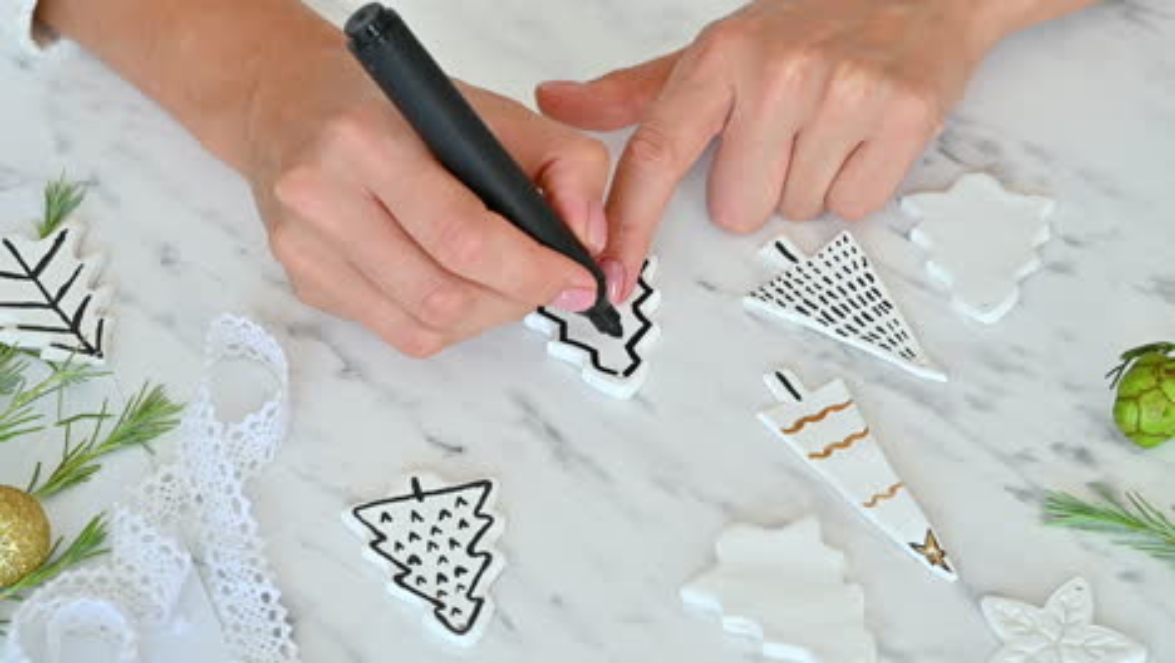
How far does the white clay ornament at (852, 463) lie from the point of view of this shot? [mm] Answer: about 680 millimeters
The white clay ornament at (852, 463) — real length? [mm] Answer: about 85 millimeters
